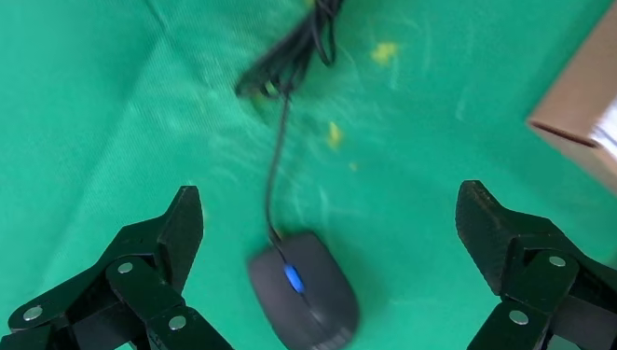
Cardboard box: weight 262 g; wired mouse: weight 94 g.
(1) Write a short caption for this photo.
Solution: Computer mouse on green cloth
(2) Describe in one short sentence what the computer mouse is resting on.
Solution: The mouse is on a green cloth.
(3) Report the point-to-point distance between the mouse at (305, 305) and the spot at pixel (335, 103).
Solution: 0.135m
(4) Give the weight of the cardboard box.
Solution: 262 g
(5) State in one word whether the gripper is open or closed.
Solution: Open
